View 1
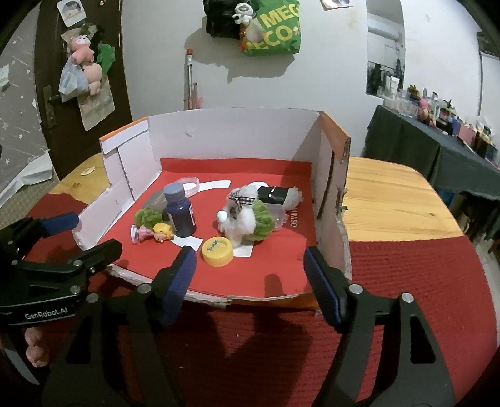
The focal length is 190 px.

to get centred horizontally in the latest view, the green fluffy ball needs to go right.
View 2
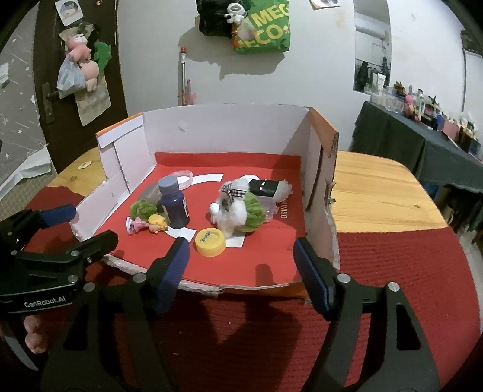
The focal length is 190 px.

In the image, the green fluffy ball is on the left.
